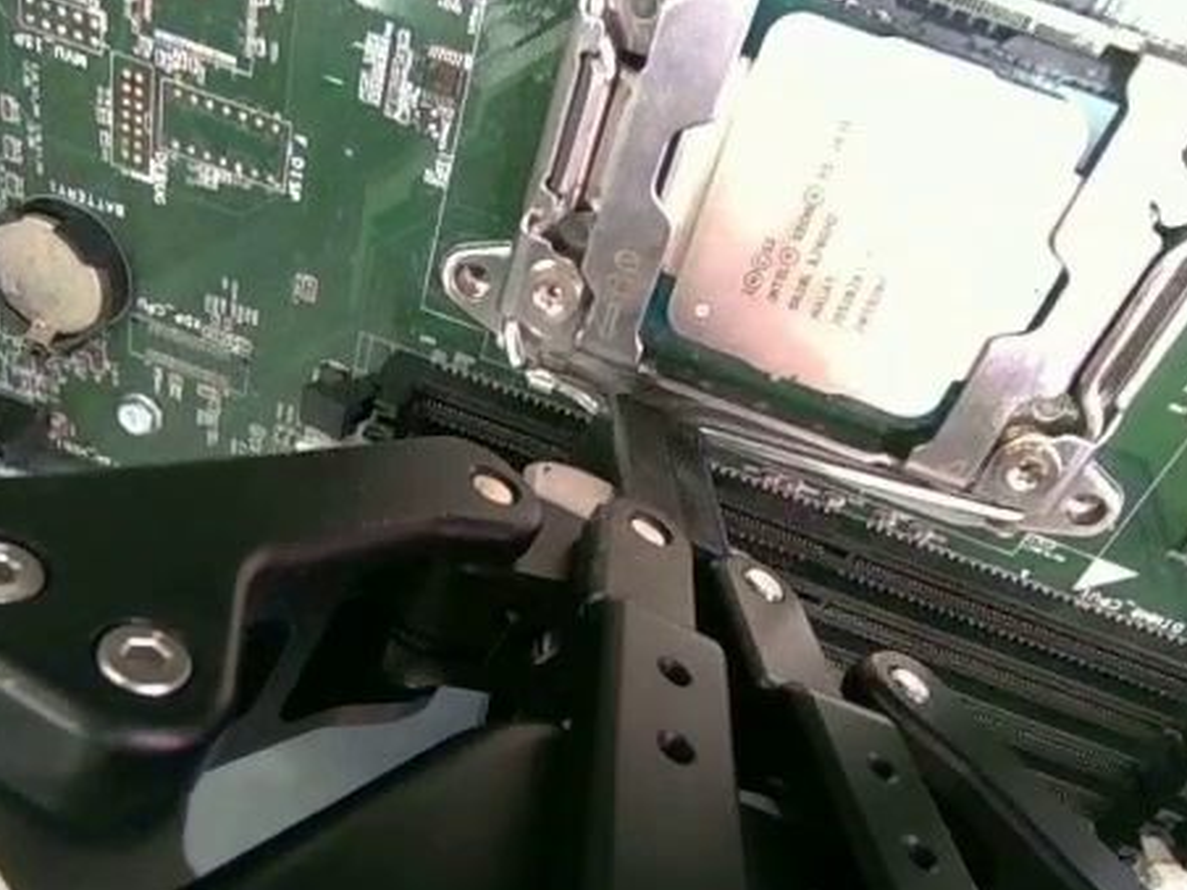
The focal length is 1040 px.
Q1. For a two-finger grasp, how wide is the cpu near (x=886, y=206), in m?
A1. Around 0.044 m, I'd say.

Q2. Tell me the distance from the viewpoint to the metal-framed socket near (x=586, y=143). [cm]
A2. 13.2 cm.

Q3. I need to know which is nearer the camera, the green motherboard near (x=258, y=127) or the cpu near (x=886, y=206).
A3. That's the cpu.

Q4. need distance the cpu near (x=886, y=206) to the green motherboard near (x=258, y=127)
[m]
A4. Estimated: 0.088 m.

